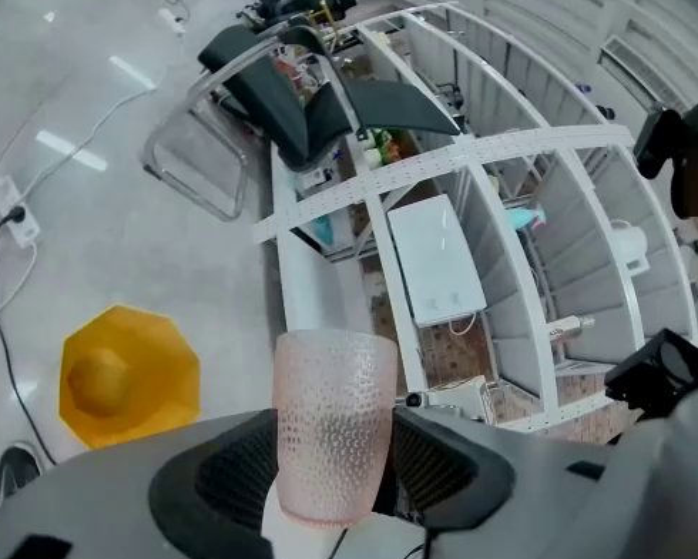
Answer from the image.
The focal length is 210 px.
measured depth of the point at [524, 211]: 695 millimeters.
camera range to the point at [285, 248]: 951 millimeters.
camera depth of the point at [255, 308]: 890 millimeters.
